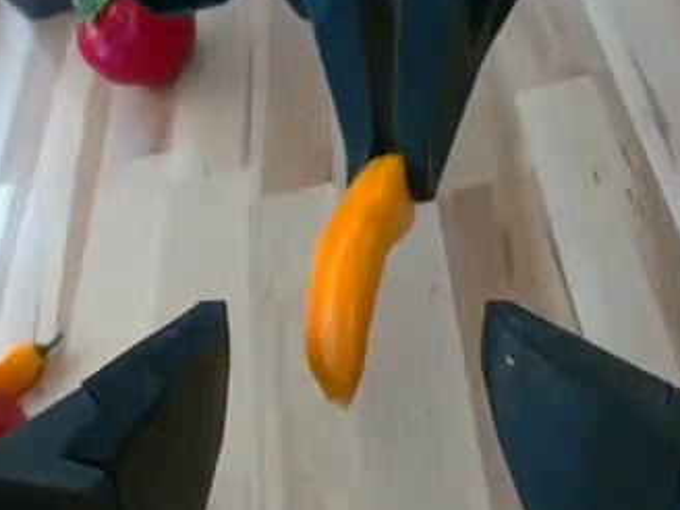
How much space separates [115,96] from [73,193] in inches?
2.82

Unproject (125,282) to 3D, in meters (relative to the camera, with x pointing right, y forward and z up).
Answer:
(-0.103, 0.319, -0.013)

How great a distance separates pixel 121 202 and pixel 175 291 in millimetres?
71

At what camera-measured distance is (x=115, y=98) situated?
393mm

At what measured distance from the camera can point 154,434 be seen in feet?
0.22

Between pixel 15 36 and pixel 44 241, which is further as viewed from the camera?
pixel 15 36

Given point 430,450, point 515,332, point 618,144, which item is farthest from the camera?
point 618,144

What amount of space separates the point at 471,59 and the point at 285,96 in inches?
8.74

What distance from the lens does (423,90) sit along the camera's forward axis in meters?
0.13

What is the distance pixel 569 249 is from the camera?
0.27m

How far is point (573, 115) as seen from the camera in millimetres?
301

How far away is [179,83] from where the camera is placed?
384 mm

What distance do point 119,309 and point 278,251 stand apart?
0.08 meters

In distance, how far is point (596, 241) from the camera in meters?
0.27

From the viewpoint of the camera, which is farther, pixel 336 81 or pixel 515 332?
pixel 336 81

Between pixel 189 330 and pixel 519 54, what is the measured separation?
0.924ft

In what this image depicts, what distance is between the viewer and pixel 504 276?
27.1 centimetres

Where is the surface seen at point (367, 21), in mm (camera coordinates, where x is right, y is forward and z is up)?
(6, 139, 49)

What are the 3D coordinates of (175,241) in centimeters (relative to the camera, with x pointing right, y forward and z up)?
(-8.0, 32.3, 0.7)

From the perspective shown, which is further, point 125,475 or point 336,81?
point 336,81

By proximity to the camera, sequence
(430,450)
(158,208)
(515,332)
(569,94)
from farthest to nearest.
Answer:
(158,208) → (569,94) → (430,450) → (515,332)

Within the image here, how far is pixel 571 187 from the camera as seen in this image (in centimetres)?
28.3

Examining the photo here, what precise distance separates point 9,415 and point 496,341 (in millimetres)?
226
